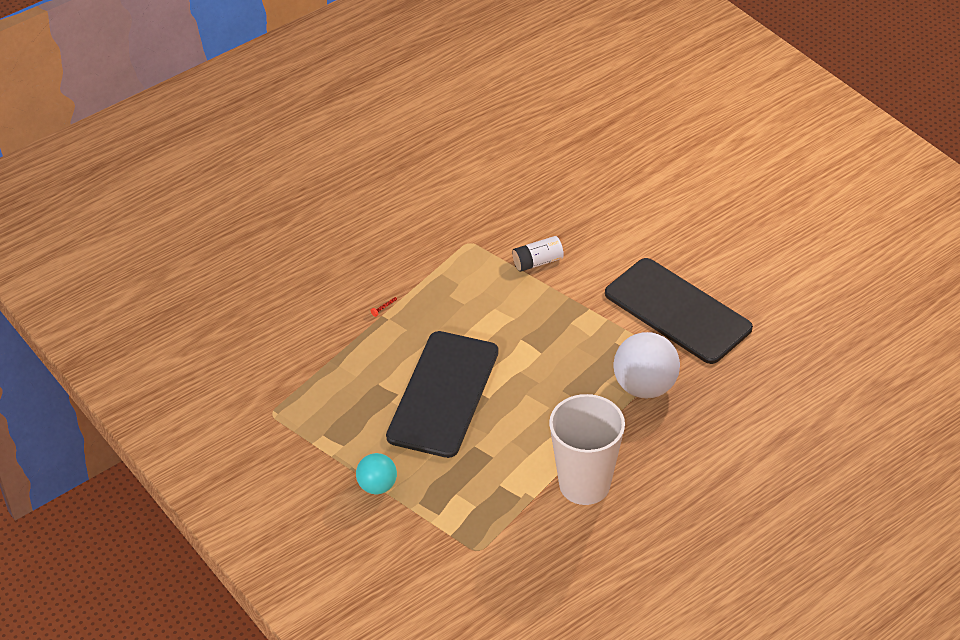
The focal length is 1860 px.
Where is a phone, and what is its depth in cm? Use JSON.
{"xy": [678, 310], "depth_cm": 196.1}
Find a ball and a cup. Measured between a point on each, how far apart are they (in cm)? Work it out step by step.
Ball: at (376, 473), depth ≈ 178.5 cm
Cup: at (586, 433), depth ≈ 180.1 cm
Gap across the image ≈ 20.6 cm
Depth gap = 180.1 - 178.5 = 1.6 cm
Straight-line distance = √(gap across the image² + depth gap²) = √(20.6² + 1.6²) = 20.7 cm
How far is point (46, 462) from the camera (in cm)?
252.1
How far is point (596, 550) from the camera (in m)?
1.764
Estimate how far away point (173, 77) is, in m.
2.248
